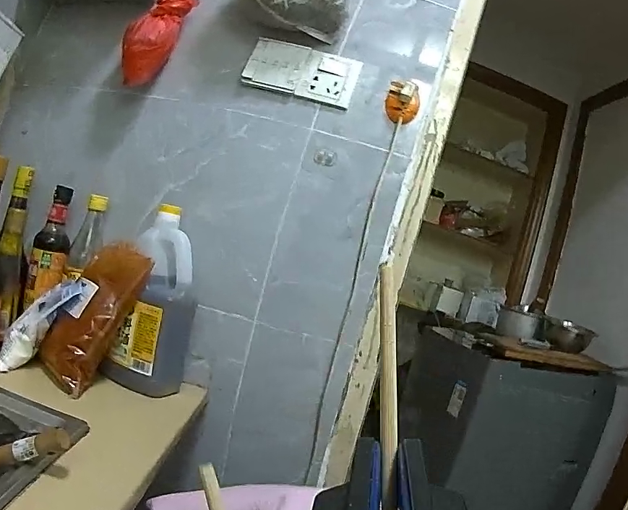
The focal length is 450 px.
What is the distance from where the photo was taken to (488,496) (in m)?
1.026

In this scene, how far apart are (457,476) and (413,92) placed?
94.2 centimetres

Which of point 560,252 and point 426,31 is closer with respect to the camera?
point 426,31

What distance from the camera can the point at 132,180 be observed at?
66.0cm

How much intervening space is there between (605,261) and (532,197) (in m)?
0.618

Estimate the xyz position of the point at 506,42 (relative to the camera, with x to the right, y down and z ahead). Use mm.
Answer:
(858, -1074, 1837)

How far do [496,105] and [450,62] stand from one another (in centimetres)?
157.7

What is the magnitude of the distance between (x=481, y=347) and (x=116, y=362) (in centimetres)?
99.4

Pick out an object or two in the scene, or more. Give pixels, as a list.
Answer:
- thin wooden chopstick (388,415)

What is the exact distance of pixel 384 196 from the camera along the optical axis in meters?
0.669

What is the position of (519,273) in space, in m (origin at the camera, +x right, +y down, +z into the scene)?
(0.931, 0.062, 1.878)

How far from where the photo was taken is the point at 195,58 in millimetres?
663

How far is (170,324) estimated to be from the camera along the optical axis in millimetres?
566

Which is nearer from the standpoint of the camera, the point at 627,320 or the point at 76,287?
the point at 76,287

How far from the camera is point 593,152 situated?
1643mm

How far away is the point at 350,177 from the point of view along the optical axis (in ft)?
2.180

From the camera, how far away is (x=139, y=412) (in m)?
0.501

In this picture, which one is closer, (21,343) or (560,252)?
(21,343)
